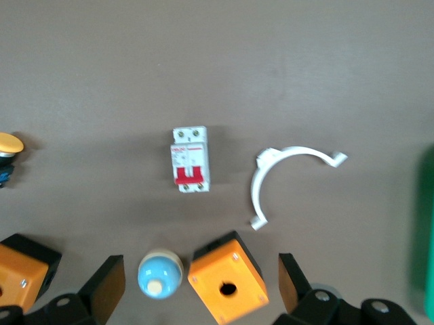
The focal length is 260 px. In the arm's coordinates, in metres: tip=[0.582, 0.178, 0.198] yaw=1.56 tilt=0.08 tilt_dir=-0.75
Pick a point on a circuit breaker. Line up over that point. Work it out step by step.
Circuit breaker: pixel (190, 159)
Where the gripper would land: (216, 182)
Gap right in the image ~ -0.026 m
Gap up in the image ~ 0.042 m
Image right, in the arm's axes = (cos(yaw), sin(yaw)) = (cos(1.56), sin(1.56)) = (0.011, 1.000)
Image up, in the arm's axes = (-sin(yaw), cos(yaw)) = (-1.000, 0.011)
Move = gap right * image right + gap up * image up = -0.026 * (0.011, 1.000) + 0.042 * (-1.000, 0.011) = (-0.042, -0.026) m
Goal = tip + move = (0.582, 0.178) + (-0.042, -0.026) = (0.540, 0.152) m
Distance to move = sqrt((-0.042)**2 + (-0.026)**2) = 0.049 m
Lined up before the move (within 0.02 m)? 0.049 >= 0.02, so no
